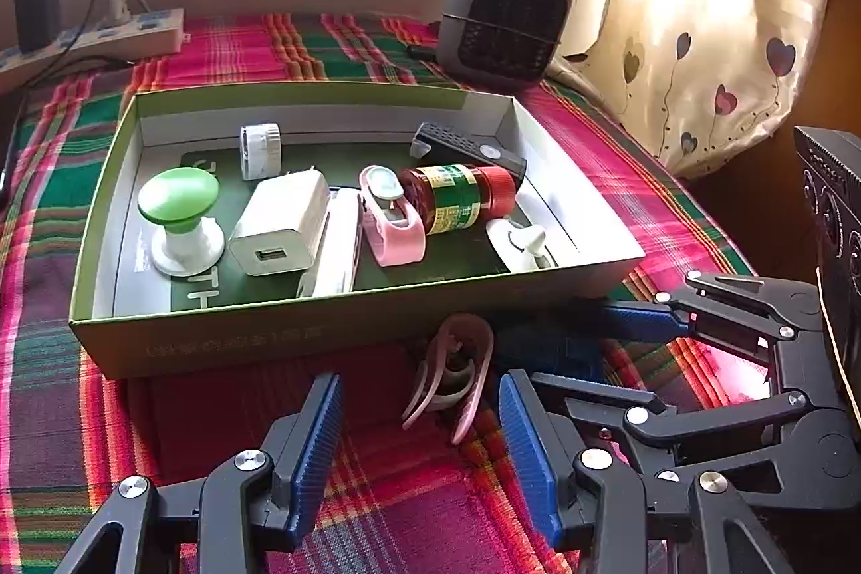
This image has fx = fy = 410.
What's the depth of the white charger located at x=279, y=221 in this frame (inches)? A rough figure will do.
approx. 6 in

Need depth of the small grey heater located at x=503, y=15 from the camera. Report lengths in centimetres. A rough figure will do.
approx. 31 cm

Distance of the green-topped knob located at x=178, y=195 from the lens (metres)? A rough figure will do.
approx. 0.13 m

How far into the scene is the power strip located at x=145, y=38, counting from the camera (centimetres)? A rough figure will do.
approx. 25 cm

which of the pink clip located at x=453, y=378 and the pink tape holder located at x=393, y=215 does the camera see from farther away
the pink tape holder

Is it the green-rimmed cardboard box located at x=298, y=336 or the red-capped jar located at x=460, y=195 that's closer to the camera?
the green-rimmed cardboard box

